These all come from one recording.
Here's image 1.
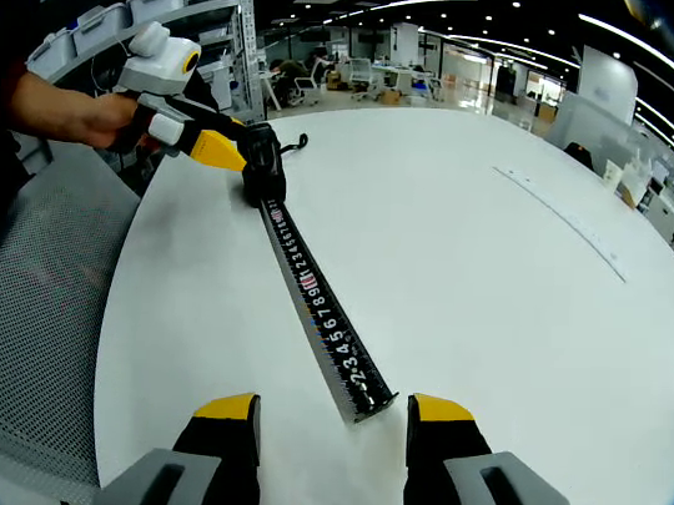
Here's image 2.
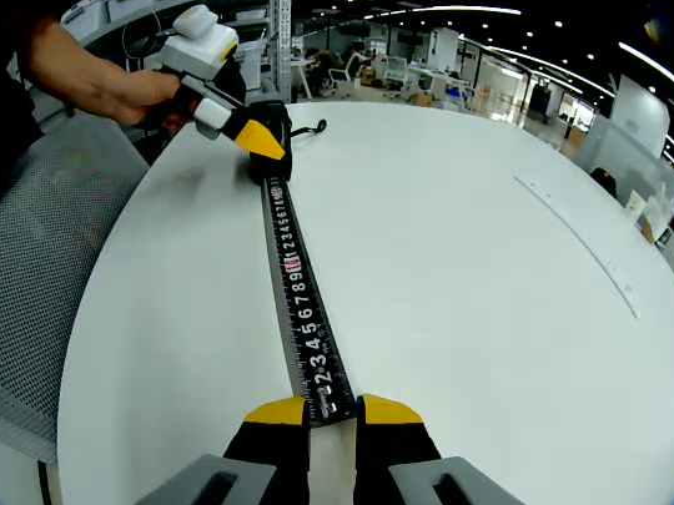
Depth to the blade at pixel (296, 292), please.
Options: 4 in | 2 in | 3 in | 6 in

6 in

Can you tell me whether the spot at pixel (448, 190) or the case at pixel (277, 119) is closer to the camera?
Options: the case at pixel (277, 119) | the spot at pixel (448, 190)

the case at pixel (277, 119)

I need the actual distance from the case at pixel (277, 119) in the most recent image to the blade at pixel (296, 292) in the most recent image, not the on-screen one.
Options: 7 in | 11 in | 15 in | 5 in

7 in

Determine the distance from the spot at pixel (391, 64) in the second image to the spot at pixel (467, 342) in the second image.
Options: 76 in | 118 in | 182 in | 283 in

182 in

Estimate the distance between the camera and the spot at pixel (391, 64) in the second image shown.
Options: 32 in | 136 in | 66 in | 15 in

136 in

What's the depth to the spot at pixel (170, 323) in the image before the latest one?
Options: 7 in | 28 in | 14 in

7 in

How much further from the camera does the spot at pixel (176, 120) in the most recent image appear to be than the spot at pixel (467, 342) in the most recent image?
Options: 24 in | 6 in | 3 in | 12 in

3 in

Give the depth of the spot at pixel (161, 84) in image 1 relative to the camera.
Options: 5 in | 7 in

7 in

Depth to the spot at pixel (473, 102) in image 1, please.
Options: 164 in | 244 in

164 in

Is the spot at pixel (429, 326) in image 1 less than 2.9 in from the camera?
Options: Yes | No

No

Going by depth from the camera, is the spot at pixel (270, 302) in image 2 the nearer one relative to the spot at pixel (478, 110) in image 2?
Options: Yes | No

Yes

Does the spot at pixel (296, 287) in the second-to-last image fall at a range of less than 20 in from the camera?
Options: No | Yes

Yes

